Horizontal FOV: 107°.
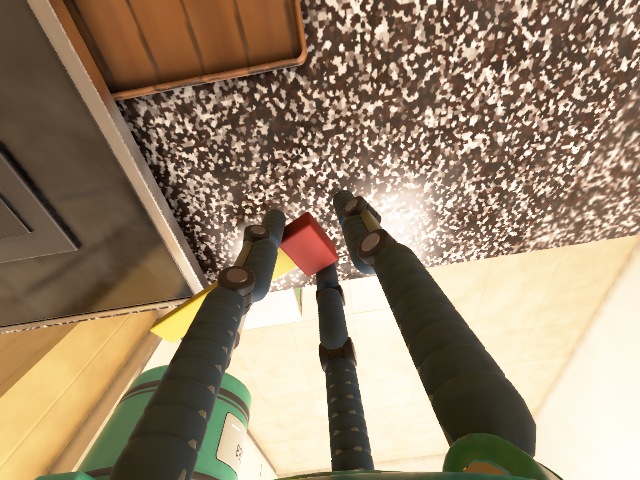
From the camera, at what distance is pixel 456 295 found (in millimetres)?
1598

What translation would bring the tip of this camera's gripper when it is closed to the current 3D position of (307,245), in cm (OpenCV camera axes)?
(-0.5, 0.7, -1.0)

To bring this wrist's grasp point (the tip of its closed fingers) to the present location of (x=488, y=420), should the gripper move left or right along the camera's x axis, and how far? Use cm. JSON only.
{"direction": "right", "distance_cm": 3.1}

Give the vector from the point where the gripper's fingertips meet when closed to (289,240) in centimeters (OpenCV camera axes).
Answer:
(-1.7, 0.4, -1.3)

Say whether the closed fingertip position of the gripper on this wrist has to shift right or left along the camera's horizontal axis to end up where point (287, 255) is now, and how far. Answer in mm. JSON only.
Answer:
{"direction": "left", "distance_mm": 19}

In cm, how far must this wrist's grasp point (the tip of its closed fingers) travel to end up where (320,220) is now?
11.7

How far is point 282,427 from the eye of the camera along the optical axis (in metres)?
2.408

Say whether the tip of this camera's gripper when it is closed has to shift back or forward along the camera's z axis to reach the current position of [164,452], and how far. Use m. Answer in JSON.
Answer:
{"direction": "back", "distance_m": 0.118}

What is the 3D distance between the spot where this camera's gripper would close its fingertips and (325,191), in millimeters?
111

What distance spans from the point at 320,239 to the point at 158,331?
0.166 m

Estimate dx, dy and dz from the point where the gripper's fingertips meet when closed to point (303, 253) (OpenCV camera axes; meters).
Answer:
(-0.008, 0.013, -0.007)

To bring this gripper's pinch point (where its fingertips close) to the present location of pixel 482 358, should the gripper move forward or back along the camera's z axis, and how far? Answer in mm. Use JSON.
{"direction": "back", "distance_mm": 121}

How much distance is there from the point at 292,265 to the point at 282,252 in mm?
14

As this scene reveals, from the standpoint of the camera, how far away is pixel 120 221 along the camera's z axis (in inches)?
9.34

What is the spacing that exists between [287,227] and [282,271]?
37 mm

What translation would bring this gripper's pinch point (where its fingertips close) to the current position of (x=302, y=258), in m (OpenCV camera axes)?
(-0.009, 0.016, -0.005)

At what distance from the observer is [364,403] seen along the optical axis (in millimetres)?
2248

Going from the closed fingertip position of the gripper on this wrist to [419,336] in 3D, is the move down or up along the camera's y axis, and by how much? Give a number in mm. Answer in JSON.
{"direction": "down", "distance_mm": 26}

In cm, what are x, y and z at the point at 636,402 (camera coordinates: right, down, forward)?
(214.6, 110.2, 159.2)

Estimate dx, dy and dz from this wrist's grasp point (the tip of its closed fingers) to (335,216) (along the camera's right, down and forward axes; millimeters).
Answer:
(22, -25, 113)
